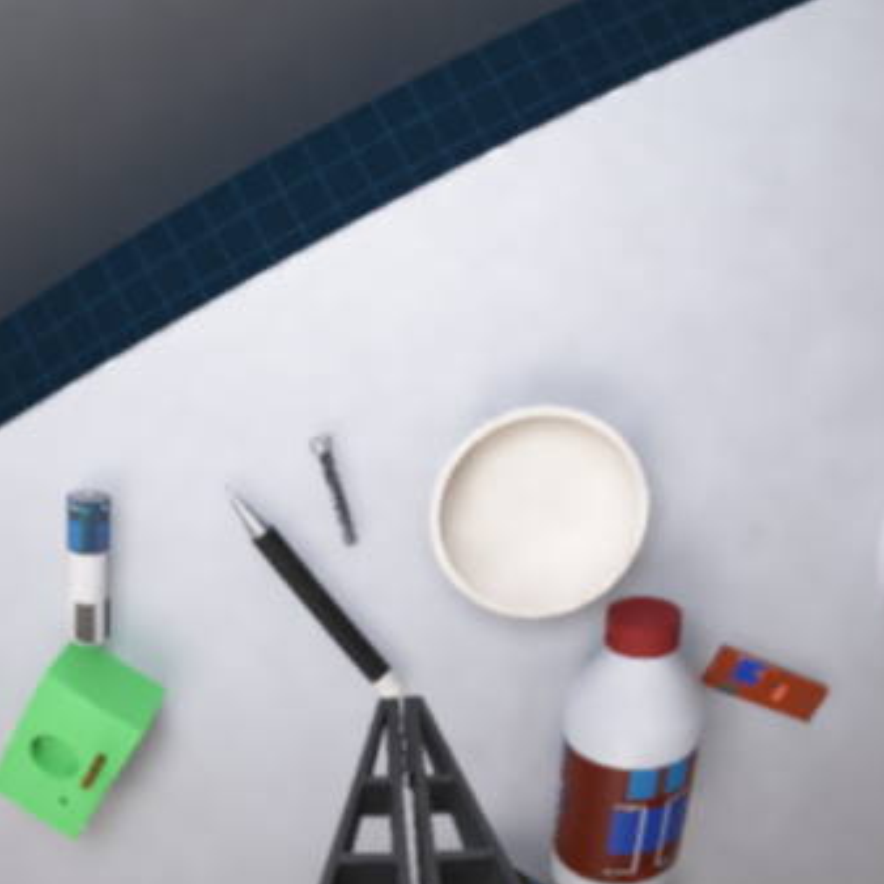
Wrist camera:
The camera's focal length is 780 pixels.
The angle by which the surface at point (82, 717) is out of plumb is 89 degrees.
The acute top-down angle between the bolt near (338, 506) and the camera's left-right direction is 75 degrees.
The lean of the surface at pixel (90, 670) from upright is 0 degrees.
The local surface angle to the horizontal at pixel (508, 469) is 2 degrees.
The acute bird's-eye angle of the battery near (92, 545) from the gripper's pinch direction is 84 degrees.
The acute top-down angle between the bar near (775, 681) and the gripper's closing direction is 25 degrees.
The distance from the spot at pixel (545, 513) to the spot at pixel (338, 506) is 8 centimetres.
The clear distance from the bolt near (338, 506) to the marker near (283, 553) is 2 centimetres.
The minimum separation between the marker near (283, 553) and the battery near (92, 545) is 5 centimetres.
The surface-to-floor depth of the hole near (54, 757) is 1 centimetre.
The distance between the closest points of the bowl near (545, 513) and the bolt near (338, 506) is 3 centimetres.
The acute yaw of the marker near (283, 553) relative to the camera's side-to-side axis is 54 degrees.
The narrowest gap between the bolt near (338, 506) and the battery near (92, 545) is 9 centimetres.
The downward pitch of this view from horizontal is 76 degrees.
